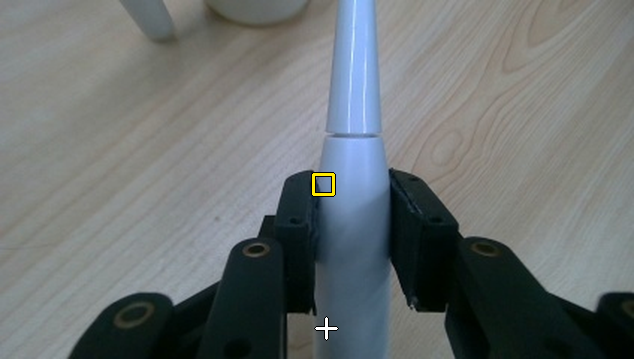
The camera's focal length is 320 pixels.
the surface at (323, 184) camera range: 9.5 centimeters
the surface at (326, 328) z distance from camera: 10.1 centimeters
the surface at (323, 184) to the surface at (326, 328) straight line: 4.5 centimeters
